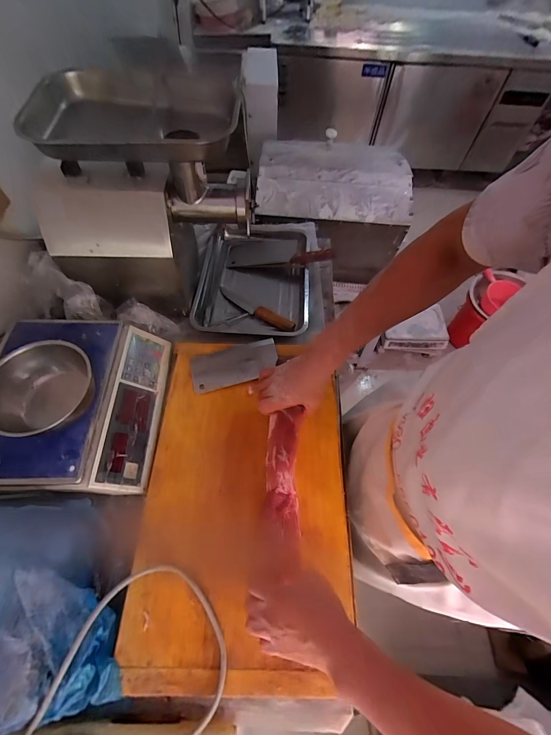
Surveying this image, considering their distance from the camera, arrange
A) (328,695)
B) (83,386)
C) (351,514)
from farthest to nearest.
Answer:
(351,514) → (83,386) → (328,695)

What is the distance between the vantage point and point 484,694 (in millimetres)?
1028

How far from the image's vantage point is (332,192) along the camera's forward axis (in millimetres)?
1056

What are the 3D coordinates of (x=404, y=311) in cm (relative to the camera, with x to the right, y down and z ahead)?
(19.3, -8.4, 46.5)

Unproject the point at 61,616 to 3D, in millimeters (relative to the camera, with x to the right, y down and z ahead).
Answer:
(-298, 347, 432)

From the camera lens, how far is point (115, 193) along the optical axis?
0.568 metres

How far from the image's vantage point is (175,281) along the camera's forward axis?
69.3 cm

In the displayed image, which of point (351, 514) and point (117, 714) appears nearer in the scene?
point (117, 714)

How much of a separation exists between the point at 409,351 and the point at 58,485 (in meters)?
1.759

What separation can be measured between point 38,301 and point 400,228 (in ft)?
3.613

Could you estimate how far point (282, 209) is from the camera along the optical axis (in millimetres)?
1049

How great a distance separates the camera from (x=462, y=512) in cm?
25.0

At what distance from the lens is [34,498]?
488 mm

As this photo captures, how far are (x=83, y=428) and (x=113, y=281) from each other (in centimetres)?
32.4

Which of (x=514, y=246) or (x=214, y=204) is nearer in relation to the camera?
(x=514, y=246)

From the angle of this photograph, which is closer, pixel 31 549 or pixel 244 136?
pixel 31 549

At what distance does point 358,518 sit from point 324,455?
0.445ft

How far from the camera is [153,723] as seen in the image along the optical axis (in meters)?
0.439

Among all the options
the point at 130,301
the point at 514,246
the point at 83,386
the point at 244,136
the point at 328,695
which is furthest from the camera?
the point at 244,136

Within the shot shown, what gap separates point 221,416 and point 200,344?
188 mm

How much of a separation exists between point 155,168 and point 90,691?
2.686 ft

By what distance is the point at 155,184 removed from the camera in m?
0.581

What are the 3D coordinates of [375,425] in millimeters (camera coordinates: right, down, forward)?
(190, 110, 586)
